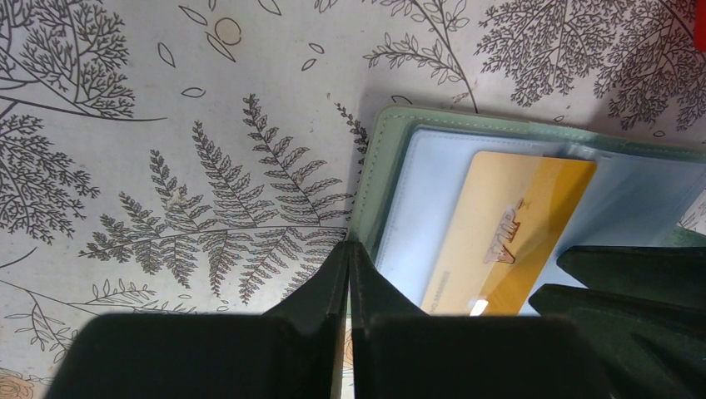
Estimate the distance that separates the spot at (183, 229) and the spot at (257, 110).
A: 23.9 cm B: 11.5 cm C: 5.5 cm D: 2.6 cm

C

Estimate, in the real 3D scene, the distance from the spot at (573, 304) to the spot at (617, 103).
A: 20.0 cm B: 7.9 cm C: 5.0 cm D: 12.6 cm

B

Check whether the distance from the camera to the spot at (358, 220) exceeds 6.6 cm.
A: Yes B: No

A

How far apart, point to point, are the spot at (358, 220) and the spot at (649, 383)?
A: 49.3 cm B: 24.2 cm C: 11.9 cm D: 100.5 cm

C

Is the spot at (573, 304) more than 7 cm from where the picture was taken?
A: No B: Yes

B

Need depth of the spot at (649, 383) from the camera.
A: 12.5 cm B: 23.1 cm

A

